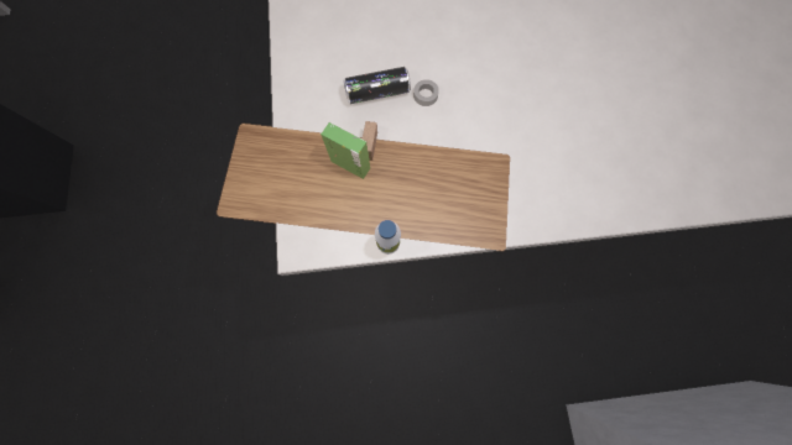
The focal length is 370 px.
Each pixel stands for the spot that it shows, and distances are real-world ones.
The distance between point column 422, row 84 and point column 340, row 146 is 26 cm.
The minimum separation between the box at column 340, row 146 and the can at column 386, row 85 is 10 cm.
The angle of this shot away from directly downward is 15 deg.
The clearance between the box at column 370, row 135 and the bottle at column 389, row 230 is 15 cm.
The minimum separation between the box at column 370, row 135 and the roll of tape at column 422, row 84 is 11 cm.
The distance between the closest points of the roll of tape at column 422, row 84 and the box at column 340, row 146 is 18 cm.
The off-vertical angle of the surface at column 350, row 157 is 1 deg.
